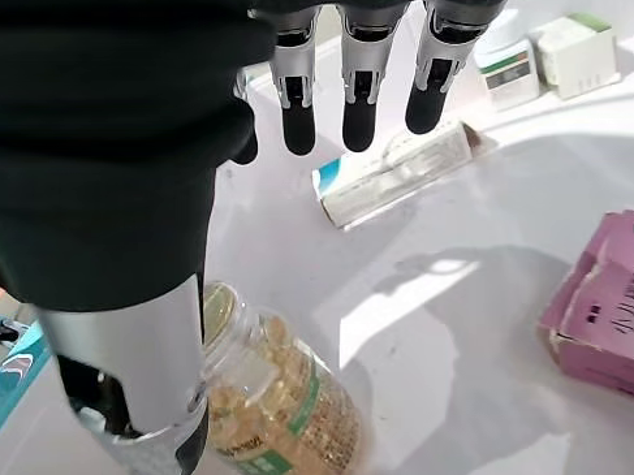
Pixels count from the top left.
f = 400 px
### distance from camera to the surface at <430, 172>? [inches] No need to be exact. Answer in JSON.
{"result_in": 12}

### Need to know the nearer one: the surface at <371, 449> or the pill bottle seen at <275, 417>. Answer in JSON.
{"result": "pill bottle seen at <275, 417>"}

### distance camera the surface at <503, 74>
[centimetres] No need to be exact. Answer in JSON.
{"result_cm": 33}

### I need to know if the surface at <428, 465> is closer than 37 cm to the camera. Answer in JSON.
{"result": true}

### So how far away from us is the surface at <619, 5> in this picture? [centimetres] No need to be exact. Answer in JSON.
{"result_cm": 31}

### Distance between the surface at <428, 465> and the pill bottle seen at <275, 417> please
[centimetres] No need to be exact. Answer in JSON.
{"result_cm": 7}

